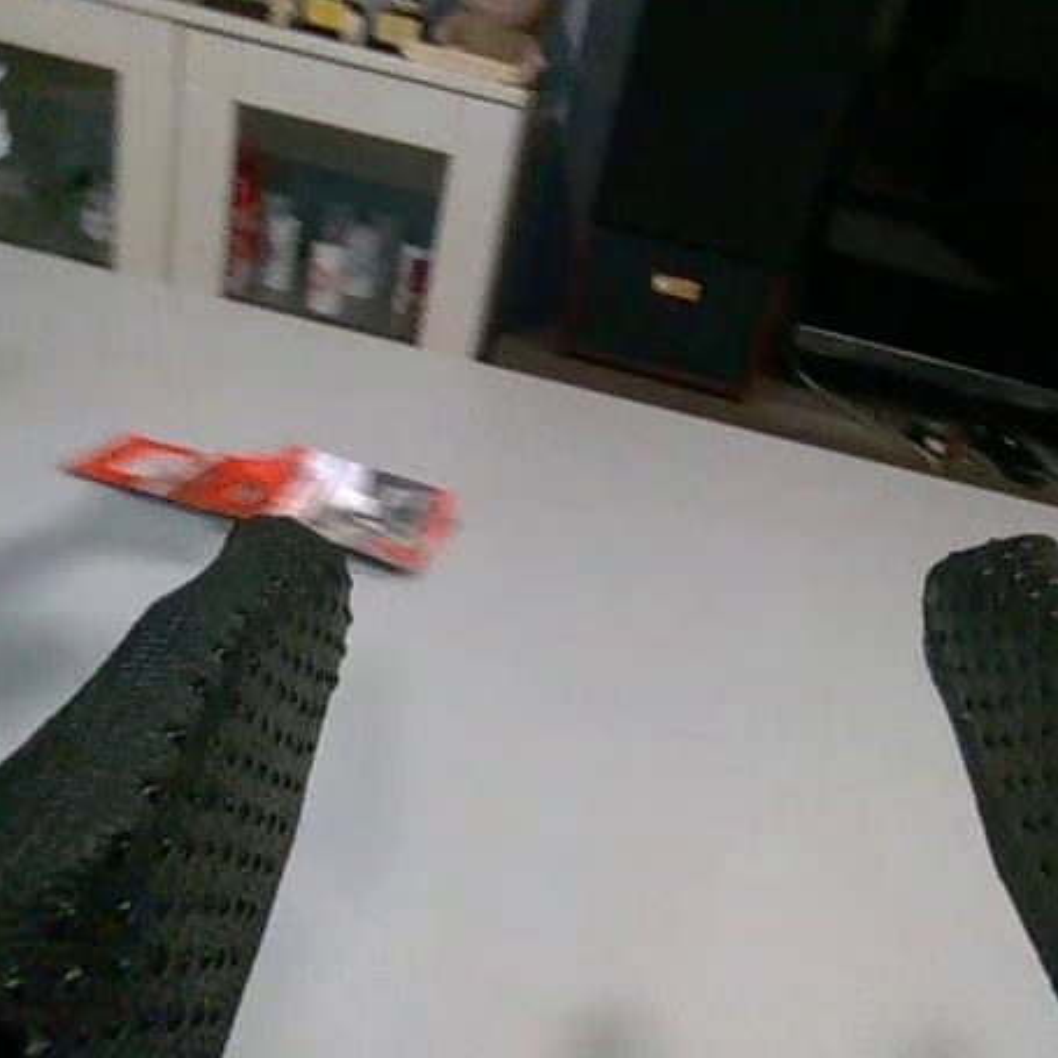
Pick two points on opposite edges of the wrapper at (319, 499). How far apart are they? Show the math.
Real size ≈ 14.9 cm
Edge pixels: (117, 439), (447, 537)
Size in pixels = √((447 - 117)² + (537 - 439)²) = 344 px
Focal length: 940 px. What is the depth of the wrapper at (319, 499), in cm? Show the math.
Distance from the camera = focal length · real size / size in pixels = 940 · 14.9 / 344 = 40.7 cm
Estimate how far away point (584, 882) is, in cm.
24.1
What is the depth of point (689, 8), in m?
0.926
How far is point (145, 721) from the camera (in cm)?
6.4
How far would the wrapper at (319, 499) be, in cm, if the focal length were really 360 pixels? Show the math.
Distance from the camera = focal length · real size / size in pixels = 360 · 14.9 / 344 = 15.6 cm
